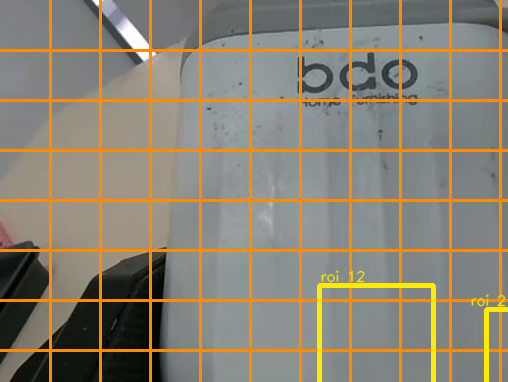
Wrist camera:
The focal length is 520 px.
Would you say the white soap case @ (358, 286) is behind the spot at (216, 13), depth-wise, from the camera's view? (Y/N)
N.
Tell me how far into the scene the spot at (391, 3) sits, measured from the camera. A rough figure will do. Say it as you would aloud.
Nine centimetres.
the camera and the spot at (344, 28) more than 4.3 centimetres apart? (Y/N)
Y.
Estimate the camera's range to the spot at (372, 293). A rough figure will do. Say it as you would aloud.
Seven centimetres.
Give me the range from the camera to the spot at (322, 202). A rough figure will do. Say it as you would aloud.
Seven centimetres.
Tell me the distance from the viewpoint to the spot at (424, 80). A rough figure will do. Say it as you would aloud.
Eight centimetres.
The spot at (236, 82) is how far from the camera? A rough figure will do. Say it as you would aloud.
Nine centimetres.
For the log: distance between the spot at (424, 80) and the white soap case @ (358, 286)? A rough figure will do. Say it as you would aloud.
Four centimetres.
